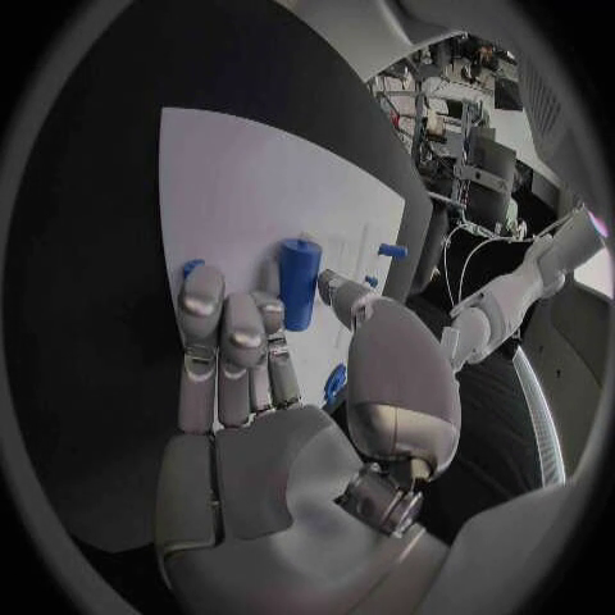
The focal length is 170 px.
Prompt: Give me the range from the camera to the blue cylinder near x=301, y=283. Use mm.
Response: 137

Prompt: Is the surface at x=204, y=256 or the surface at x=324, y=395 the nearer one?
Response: surface at x=204, y=256

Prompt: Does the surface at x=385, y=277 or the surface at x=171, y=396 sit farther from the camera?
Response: surface at x=385, y=277

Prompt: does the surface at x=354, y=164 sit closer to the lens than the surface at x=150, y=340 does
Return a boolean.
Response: False

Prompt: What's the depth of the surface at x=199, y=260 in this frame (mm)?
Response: 95

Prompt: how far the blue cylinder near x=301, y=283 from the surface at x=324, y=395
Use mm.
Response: 284

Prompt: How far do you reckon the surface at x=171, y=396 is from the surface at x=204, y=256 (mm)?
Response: 107

